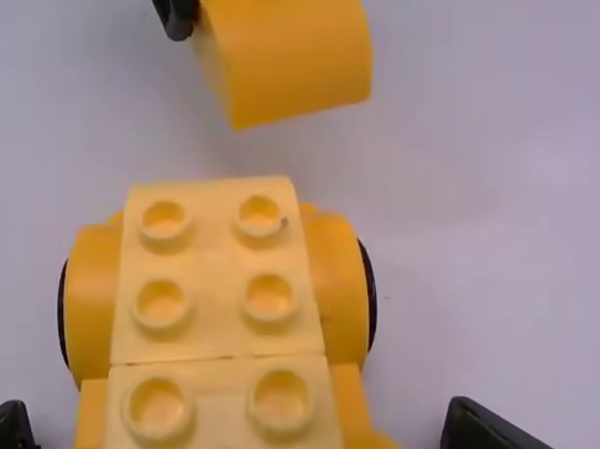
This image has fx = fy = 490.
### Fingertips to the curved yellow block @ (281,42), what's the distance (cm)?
7.7 cm.

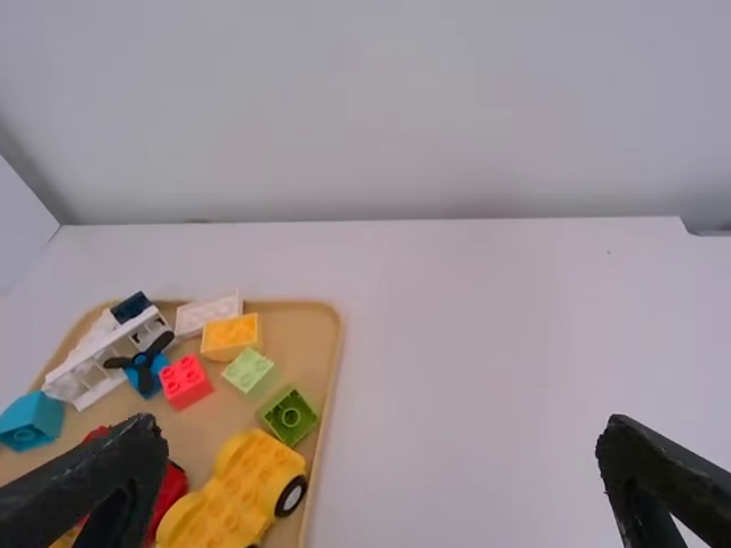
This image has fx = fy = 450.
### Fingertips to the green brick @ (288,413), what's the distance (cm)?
25.7 cm.

